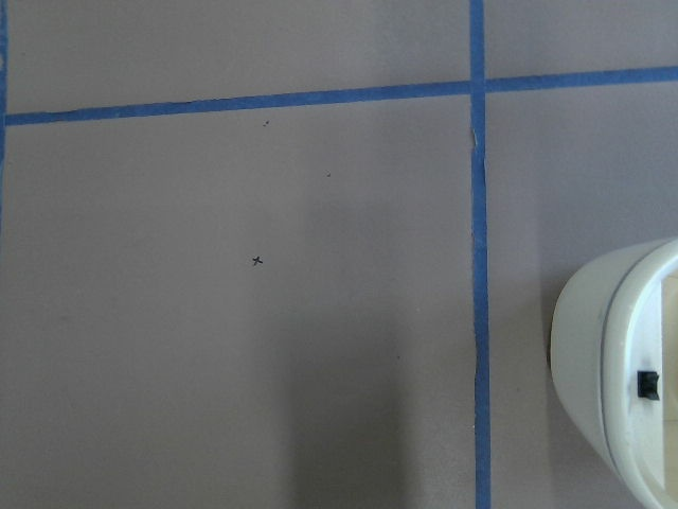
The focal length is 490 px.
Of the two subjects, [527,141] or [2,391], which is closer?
[527,141]

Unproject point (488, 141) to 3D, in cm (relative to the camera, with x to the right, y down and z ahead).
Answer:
(10.7, -8.0, 35.4)

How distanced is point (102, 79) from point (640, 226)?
0.432m

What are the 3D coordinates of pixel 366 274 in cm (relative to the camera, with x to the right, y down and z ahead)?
(1.9, 1.6, 36.6)

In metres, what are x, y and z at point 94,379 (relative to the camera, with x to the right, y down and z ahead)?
(-0.201, 0.103, 0.401)

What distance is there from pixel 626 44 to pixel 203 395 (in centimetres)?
40.3

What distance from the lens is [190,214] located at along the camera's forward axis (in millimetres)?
392

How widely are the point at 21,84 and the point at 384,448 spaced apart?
42.9cm

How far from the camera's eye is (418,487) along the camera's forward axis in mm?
353

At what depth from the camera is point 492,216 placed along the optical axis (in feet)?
1.153

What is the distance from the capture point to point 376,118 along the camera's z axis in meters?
0.369

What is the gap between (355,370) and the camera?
36.4cm

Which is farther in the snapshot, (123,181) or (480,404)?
(123,181)

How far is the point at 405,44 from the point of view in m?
0.367

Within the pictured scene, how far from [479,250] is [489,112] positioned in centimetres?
10.0

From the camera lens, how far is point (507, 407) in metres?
0.345

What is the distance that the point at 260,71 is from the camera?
38.7cm

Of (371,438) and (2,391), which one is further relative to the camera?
(2,391)

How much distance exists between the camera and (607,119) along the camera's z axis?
34.0 centimetres

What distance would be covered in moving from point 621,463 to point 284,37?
353 millimetres

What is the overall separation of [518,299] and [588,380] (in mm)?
116
